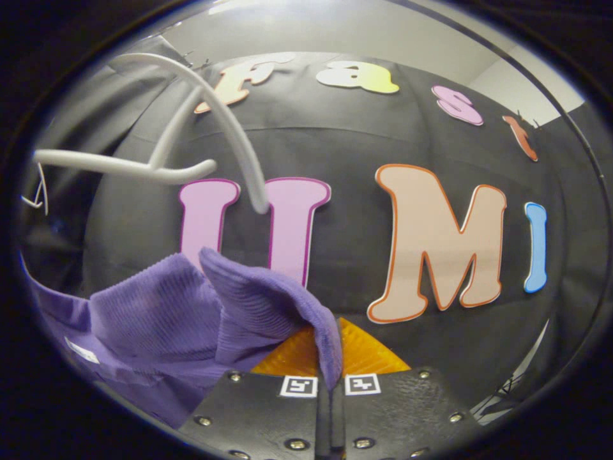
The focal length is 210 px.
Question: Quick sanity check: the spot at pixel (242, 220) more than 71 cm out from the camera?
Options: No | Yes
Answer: No

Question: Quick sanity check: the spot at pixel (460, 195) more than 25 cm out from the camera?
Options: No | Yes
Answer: Yes

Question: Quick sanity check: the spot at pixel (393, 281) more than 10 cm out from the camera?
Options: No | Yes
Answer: Yes

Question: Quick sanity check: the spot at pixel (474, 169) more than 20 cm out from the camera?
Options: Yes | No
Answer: Yes

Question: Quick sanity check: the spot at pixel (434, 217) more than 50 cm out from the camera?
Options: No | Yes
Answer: No

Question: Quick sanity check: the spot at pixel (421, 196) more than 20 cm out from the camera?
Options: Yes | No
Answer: Yes

